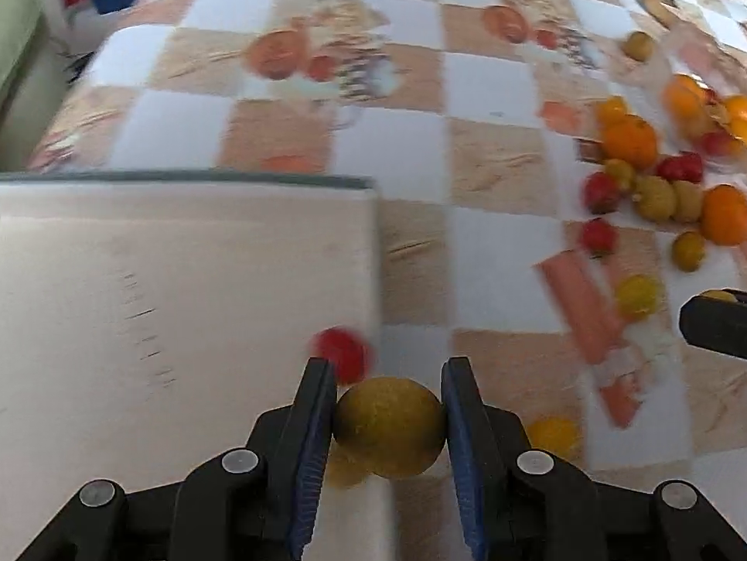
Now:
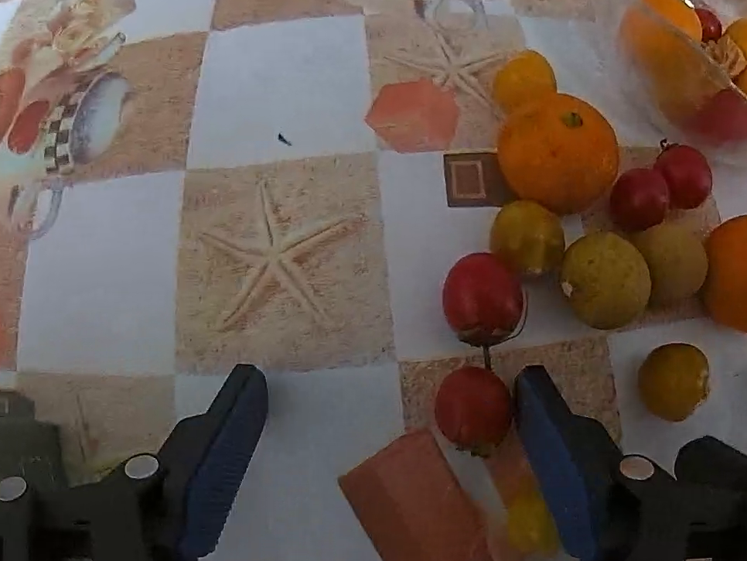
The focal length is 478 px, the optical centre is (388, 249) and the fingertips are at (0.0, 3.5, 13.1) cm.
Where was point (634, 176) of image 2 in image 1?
[666, 161]
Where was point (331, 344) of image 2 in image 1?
[528, 205]
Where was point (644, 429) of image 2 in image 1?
[674, 276]
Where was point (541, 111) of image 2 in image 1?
[623, 119]
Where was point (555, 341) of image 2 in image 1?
[631, 227]
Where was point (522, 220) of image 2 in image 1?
[617, 163]
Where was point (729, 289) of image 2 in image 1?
[714, 216]
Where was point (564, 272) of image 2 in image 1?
[636, 190]
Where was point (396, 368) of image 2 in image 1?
[559, 221]
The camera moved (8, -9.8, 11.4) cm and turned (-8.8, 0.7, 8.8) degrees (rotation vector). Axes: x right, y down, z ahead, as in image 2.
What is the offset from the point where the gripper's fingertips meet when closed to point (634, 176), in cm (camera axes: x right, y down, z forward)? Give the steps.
In image 1: (666, 161)
Lens distortion: too large to triangulate
Estimated depth ≈ 13.2 cm
Right of the camera ≈ 7.5 cm
Down from the camera ≈ -2.2 cm
Offset = (right, down, depth) - fingertips = (7.5, -2.2, 13.2) - (0.0, 3.5, 13.1) = (7.5, -5.7, 0.1) cm
Between the fingers? no
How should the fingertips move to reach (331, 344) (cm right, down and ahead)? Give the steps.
In image 1: (528, 205)
Lens distortion: small
With the camera's turn undone = (528, 205) rotated by (8.8, -0.7, -8.8) degrees = (511, 109)
Parallax in y = 109 - 344 = -235 px
Pixels from centre = 109 - 249 = -140 px
Depth = (focal length * move down - pixels from centre * move ahead) / parallax = (478 * (-9.8) - (-140) * 11.4) / (-235) = (-4684.4 - (-1596)) / (-235) = -3088.4 / (-235) = 13.1 cm
Right of the camera = (x - centre x) * depth / focal length = (331 - 388) * 13.1 / 478 = -1.6 cm
Down from the camera = (y - centre y) * depth / focal length = (344 - 249) * 13.1 / 478 = 2.6 cm
Offset = (right, down, depth) - fingertips = (-1.6, 2.6, 13.1) - (0.0, 3.5, 13.1) = (-1.6, -0.9, 0.0) cm
Between the fingers? yes
